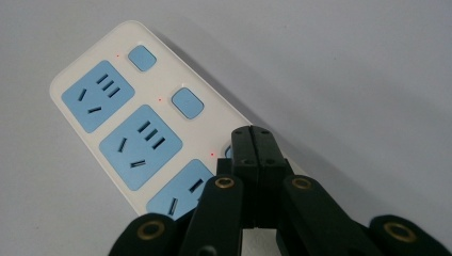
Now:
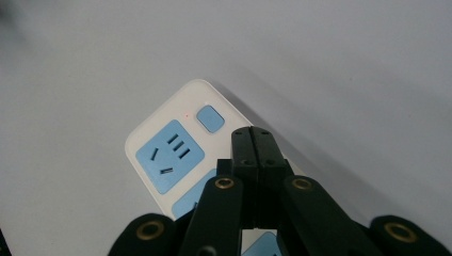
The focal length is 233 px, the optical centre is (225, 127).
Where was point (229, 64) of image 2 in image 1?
[170, 13]
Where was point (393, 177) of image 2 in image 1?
[318, 113]
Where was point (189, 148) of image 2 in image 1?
[118, 87]
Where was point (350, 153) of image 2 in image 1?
[281, 93]
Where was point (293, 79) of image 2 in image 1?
[232, 27]
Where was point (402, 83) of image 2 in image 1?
[330, 30]
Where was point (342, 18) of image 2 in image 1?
out of view
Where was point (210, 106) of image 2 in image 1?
[142, 45]
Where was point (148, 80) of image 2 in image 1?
[84, 30]
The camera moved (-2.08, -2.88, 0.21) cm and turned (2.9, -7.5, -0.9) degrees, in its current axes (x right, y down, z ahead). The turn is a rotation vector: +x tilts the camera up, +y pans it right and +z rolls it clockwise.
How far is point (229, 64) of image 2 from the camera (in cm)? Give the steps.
Same point in image 1: (170, 13)
Lens distortion: small
Corrected for the turn = (170, 13) rotated by (-2.9, 7.5, 0.9) degrees = (204, 29)
Shift in y = 29 - 64 = -35 px
Pixels from centre = 29 - 127 = -98 px
Depth = (focal length * move down - pixels from centre * move ahead) / shift = (233 * (-2.88) - (-98) * 0.21) / (-35) = (-671.04 - (-20.58)) / (-35) = -650.46 / (-35) = 18.6 cm
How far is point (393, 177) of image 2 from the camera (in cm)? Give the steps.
Same point in image 1: (318, 113)
Lens distortion: small
Corrected for the turn = (318, 113) rotated by (-2.9, 7.5, 0.9) degrees = (355, 126)
Shift in y = 126 - 177 = -51 px
Pixels from centre = 126 - 127 = -1 px
Depth = (focal length * move down - pixels from centre * move ahead) / shift = (233 * (-2.88) - (-1) * 0.21) / (-51) = (-671.04 - (-0.21)) / (-51) = -670.83 / (-51) = 13.2 cm
